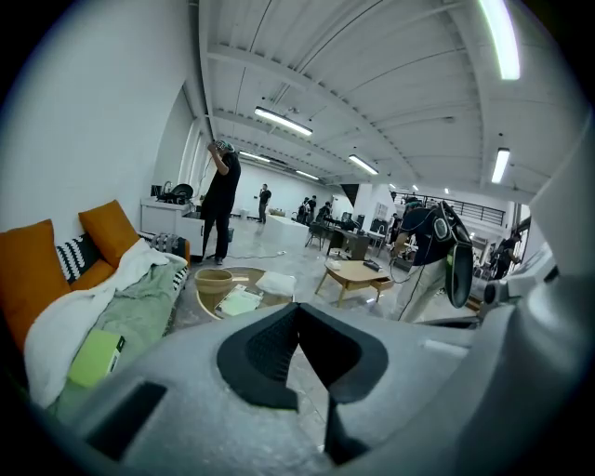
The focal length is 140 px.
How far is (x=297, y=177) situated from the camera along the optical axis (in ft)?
17.713

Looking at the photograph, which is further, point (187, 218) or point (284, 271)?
point (284, 271)

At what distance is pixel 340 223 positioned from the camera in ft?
11.355

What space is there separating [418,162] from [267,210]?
16.886 feet

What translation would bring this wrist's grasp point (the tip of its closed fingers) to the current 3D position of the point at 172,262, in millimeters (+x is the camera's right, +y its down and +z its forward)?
(-941, 153, 719)

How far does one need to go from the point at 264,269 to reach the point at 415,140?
12.536 ft

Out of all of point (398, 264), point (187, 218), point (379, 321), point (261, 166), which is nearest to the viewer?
point (379, 321)

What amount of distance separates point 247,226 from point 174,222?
342.8cm

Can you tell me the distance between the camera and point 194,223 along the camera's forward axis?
4.541 ft

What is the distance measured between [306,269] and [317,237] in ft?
7.300

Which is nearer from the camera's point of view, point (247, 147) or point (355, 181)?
point (247, 147)

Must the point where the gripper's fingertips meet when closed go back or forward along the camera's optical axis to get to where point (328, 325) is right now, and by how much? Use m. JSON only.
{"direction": "back", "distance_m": 0.038}

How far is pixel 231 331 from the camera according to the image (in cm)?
6.3

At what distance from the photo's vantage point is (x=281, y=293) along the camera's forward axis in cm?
82.3

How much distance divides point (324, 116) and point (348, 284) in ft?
9.934

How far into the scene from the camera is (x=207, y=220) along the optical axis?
59.79 inches

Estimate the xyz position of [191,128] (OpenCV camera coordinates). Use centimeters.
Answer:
(-233.0, -232.7, 216.7)

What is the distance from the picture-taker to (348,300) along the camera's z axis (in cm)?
167.2

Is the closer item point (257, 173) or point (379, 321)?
point (379, 321)

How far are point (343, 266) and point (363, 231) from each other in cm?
169.6

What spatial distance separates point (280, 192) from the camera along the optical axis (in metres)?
5.351

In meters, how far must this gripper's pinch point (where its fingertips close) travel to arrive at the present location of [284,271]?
2.161

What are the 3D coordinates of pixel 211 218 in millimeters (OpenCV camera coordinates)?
(-1049, -207, 1542)

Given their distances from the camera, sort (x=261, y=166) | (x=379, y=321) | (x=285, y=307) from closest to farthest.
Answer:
1. (x=379, y=321)
2. (x=285, y=307)
3. (x=261, y=166)

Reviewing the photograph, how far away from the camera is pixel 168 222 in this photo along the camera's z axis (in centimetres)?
121.0

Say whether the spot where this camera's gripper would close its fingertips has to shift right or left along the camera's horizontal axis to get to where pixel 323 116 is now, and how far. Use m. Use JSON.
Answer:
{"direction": "right", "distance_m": 0.501}

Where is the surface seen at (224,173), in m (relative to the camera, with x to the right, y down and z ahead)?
(-0.833, -0.704, 1.416)
